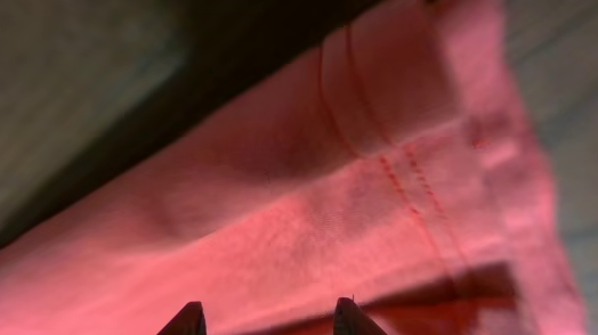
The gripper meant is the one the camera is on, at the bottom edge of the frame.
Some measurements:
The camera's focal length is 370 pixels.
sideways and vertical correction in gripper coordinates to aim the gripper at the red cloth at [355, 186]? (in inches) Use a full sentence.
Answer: The alignment correction needed for the red cloth at [355, 186] in gripper coordinates is 0.9 in to the right and 1.4 in up.
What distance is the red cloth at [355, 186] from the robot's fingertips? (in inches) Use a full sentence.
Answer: From the fingertips, the distance to the red cloth comes to 1.7 in.
